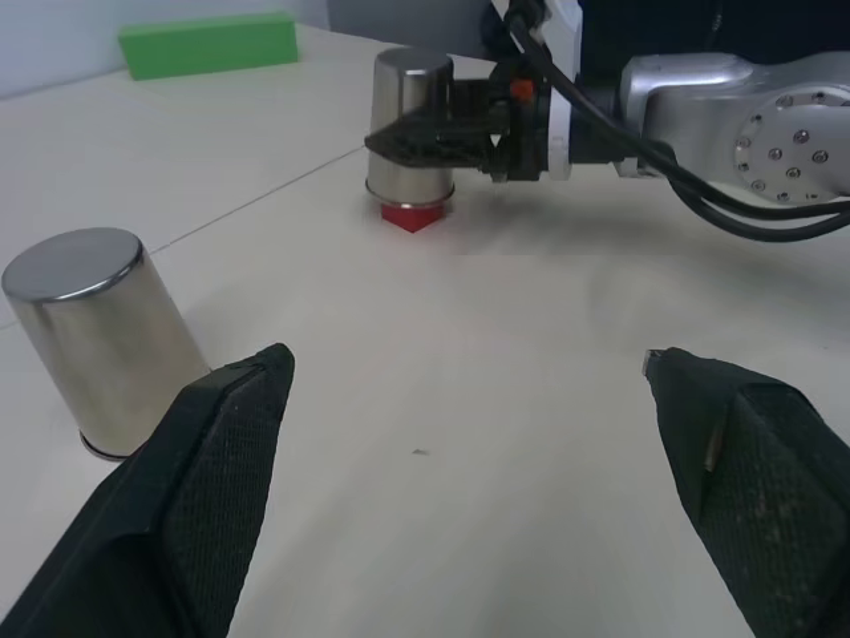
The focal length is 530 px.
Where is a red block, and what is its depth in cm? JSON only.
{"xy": [416, 214], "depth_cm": 34.5}
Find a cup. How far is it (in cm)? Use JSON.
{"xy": [403, 93], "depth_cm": 29.1}
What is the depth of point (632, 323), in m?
0.278
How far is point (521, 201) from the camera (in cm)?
37.6
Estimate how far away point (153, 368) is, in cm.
21.0
